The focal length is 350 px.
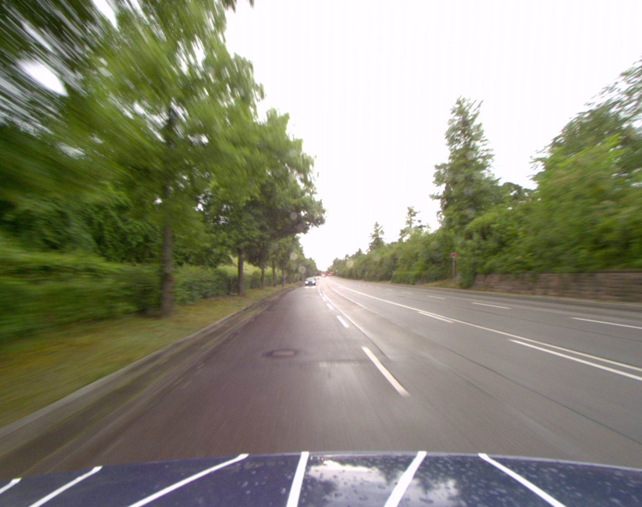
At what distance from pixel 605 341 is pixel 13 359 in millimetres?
11309

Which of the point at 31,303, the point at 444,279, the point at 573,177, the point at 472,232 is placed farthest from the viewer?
the point at 444,279

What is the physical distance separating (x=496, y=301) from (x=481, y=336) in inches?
414

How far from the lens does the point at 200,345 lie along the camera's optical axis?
766 cm

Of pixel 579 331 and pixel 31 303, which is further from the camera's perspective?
pixel 579 331

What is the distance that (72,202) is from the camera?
3665mm

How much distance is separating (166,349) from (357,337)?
4.93 meters

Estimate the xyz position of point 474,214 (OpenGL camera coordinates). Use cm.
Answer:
(1339, 332, -3143)

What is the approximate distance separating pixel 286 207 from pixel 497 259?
1373cm

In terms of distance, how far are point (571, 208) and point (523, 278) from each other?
493 cm

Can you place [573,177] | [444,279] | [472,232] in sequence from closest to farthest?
[573,177], [472,232], [444,279]

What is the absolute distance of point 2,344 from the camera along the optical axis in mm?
4714

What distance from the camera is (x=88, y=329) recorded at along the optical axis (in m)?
6.76

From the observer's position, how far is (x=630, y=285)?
43.4ft

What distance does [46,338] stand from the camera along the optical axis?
566cm

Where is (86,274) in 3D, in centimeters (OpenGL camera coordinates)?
(-812, -73, -1155)

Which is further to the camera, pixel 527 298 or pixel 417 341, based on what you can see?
pixel 527 298

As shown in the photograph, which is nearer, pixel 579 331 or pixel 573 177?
pixel 579 331

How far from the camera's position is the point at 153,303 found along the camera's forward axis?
9414 mm

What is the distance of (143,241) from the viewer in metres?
17.3

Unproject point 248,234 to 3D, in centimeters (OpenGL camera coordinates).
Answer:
(-368, 89, -1717)

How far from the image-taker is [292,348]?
791 cm

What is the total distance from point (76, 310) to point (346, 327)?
7402mm
